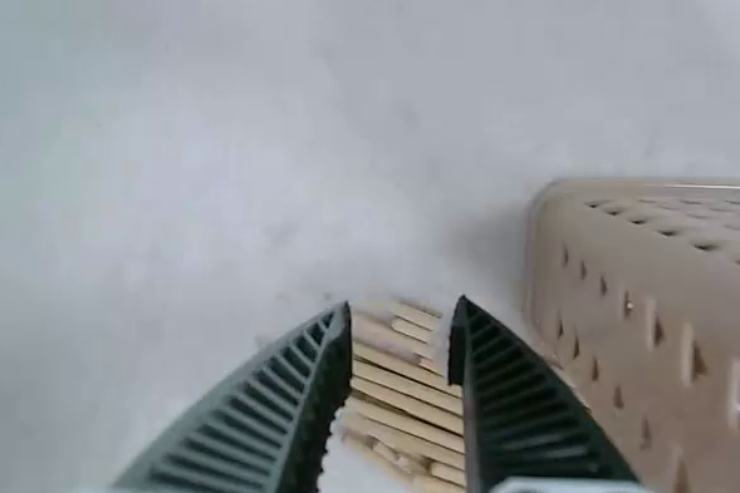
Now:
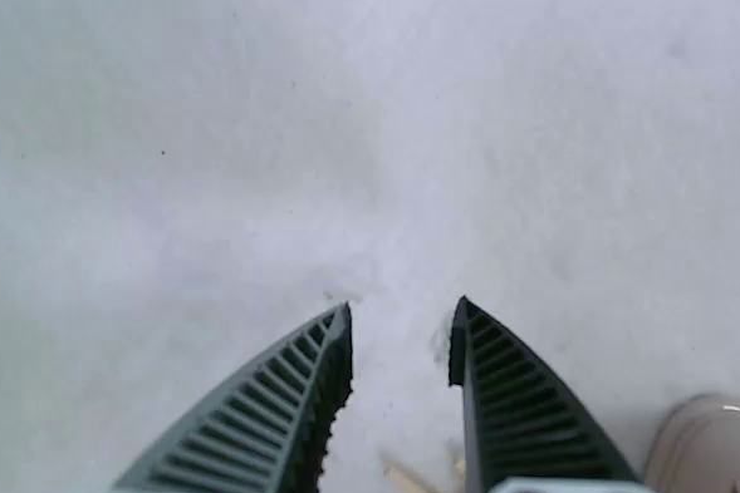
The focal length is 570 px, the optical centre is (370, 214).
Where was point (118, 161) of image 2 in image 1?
[75, 120]
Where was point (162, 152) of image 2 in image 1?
[102, 105]
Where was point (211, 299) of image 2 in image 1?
[175, 204]
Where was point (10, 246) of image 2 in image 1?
[27, 202]
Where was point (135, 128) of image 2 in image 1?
[77, 93]
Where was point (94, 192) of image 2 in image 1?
[67, 148]
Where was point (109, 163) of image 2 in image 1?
[70, 124]
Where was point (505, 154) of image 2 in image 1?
[358, 30]
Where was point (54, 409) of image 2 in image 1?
[97, 309]
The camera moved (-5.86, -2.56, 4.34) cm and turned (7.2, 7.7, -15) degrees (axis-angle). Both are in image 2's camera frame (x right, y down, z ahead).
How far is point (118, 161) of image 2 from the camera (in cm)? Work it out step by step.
Match in image 1: (75, 120)
Lens distortion: small
Without the rotation = (75, 120) rotated by (-7.2, -7.7, 15) degrees = (7, 100)
Disparity in x = 7 - 118 = -111 px
Pixels from centre = 7 - 370 = -363 px
Depth = (focal length × move right - pixels from centre × move ahead) / disparity = (570 × (-5.86) - (-363) × 4.34) / (-111) = (-3340.2 - (-1575.42)) / (-111) = -1764.78 / (-111) = 15.9 cm
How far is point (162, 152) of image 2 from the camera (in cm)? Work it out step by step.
Match in image 1: (102, 105)
Lens distortion: small
Without the rotation = (102, 105) rotated by (-7.2, -7.7, 15) degrees = (42, 93)
Disparity in x = 42 - 162 = -120 px
Pixels from centre = 42 - 370 = -328 px
Depth = (focal length × move right - pixels from centre × move ahead) / disparity = (570 × (-5.86) - (-328) × 4.34) / (-120) = (-3340.2 - (-1423.52)) / (-120) = -1916.68 / (-120) = 16.0 cm
